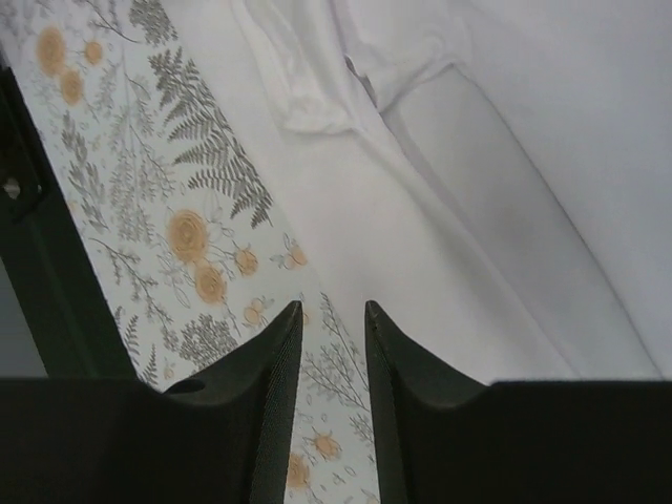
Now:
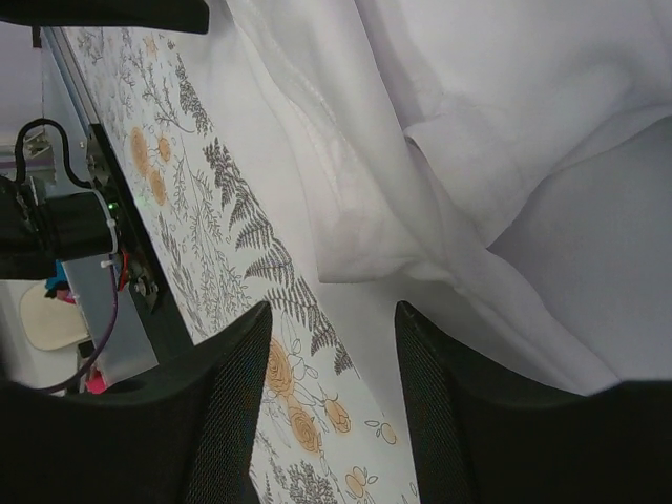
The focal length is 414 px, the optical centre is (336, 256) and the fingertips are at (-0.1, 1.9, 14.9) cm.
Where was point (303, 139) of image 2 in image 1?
[268, 55]
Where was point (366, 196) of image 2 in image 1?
[312, 91]
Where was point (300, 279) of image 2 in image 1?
[233, 160]
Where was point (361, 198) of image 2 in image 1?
[306, 90]
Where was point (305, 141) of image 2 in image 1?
[269, 56]
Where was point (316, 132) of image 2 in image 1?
[277, 52]
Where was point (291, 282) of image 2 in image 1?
[223, 163]
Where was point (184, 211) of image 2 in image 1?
[106, 111]
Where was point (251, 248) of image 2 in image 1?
[186, 139]
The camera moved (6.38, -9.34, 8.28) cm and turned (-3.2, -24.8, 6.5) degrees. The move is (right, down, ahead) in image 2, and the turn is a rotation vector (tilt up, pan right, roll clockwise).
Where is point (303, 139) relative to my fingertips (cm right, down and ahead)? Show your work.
In image 1: (268, 55)
Lens distortion: small
Corrected for the turn = (268, 55) rotated by (3.2, 24.8, -6.5) degrees = (426, 22)
Parallax in x = 426 - 303 = 123 px
Pixels from centre = 426 - 336 = 90 px
Depth = (focal length * move right - pixels from centre * move ahead) / parallax = (414 * 6.38 - 90 * 8.28) / 123 = (2641.32 - 745.2) / 123 = 1896.12 / 123 = 15.4 cm
Right of the camera = (x - centre x) * depth / focal length = (303 - 336) * 15.4 / 414 = -1.2 cm
Down from the camera = (y - centre y) * depth / focal length = (139 - 256) * 15.4 / 414 = -4.4 cm
Offset = (right, down, depth) - fingertips = (-1.2, -4.4, 15.4) - (-0.1, 1.9, 14.9) = (-1.1, -6.3, 0.5) cm
Would the fingertips close on that exact spot? no
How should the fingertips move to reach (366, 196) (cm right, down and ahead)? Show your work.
In image 1: (312, 91)
Lens distortion: small
Corrected for the turn = (312, 91) rotated by (3.2, 24.8, -6.5) degrees = (478, 45)
Parallax in y = 45 - 196 = -151 px
Pixels from centre = 45 - 256 = -211 px
Depth = (focal length * move down - pixels from centre * move ahead) / parallax = (414 * (-9.34) - (-211) * 8.28) / (-151) = (-3866.76 - (-1747.08)) / (-151) = -2119.68 / (-151) = 14.0 cm
Right of the camera = (x - centre x) * depth / focal length = (366 - 336) * 14.0 / 414 = 1.0 cm
Down from the camera = (y - centre y) * depth / focal length = (196 - 256) * 14.0 / 414 = -2.0 cm
Offset = (right, down, depth) - fingertips = (1.0, -2.0, 14.0) - (-0.1, 1.9, 14.9) = (1.1, -3.9, -0.9) cm
Would the fingertips close on that exact spot? no
